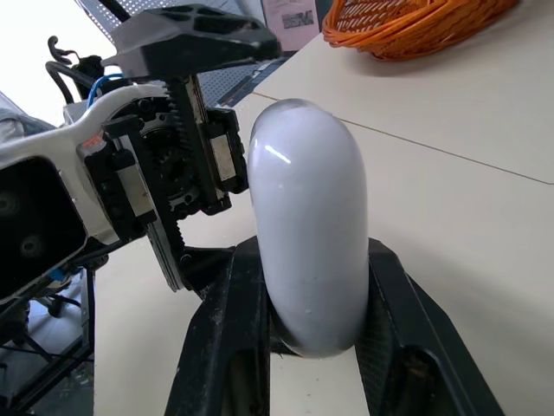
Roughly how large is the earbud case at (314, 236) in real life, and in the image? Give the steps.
Actual size ≈ 5.4 cm
Edge pixels: (295, 99), (332, 355)
Size in pixels = sqrt((332 - 295)^2 + (355 - 99)^2) = 259 px
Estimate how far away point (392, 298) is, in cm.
6.4
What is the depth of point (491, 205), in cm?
24.5
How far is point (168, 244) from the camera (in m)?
0.142
